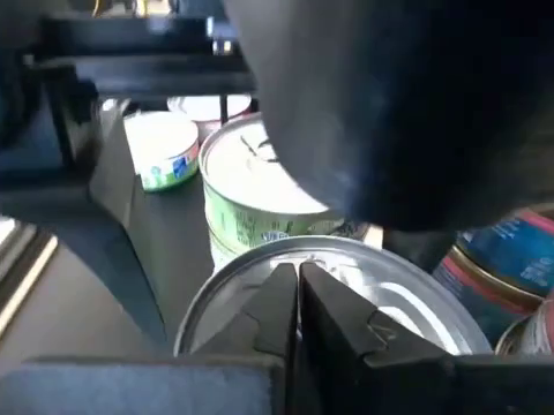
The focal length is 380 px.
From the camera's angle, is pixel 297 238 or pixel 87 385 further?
pixel 297 238

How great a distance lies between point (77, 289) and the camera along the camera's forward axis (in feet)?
0.78

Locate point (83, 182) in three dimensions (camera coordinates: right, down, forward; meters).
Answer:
(-0.038, -0.005, 0.073)

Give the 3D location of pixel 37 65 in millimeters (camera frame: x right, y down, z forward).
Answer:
(-41, -24, 62)

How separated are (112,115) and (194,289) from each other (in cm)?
15.8

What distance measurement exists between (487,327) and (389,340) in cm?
13.7

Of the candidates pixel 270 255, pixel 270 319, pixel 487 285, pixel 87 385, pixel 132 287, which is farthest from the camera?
pixel 487 285

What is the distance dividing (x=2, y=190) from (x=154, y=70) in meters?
0.04

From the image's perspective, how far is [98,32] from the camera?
7.0 centimetres

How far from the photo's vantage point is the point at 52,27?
68 mm

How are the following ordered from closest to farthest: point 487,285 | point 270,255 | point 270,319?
point 270,319 → point 270,255 → point 487,285

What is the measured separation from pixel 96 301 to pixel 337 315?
0.685 feet

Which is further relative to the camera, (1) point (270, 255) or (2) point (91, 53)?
(1) point (270, 255)

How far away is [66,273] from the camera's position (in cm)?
24.8

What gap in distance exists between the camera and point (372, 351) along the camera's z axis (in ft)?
0.19

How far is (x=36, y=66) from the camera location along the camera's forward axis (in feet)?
0.20

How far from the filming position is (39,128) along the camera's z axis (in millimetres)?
63

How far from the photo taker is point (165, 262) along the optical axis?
0.853ft

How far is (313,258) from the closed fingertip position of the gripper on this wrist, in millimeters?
14

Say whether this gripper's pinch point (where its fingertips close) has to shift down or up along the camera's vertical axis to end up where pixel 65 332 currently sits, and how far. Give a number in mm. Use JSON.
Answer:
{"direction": "down", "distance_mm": 54}

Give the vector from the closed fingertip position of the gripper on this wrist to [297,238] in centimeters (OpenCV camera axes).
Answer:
(0.0, -1.0, 1.3)

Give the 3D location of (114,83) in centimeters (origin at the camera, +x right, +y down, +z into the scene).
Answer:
(-3.3, -2.5, 7.5)

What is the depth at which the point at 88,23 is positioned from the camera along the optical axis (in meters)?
0.07

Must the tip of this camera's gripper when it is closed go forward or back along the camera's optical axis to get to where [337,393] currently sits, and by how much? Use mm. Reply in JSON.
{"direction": "back", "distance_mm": 40}

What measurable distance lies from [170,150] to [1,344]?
0.604 ft

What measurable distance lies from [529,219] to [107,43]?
5.66 inches

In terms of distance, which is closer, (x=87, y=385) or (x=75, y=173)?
(x=87, y=385)
